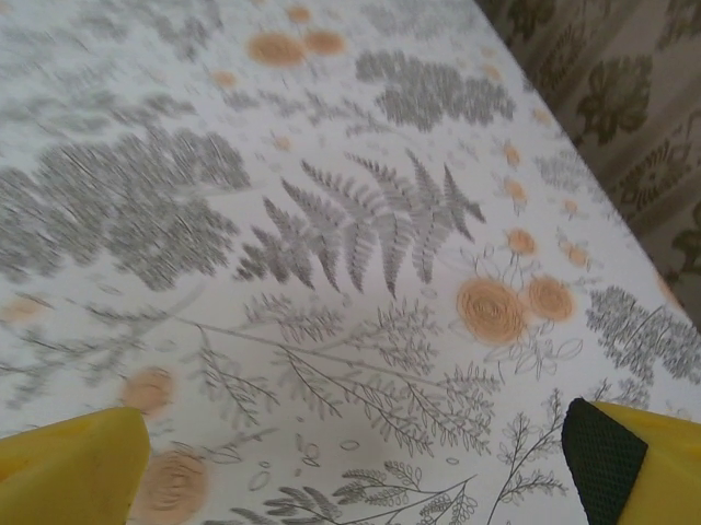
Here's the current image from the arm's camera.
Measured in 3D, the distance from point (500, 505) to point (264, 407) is 11.2 centimeters.
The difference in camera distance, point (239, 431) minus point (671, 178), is -12.7 centimeters.
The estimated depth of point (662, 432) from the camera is 7.4 centimeters.
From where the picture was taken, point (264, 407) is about 18.6 centimeters away.
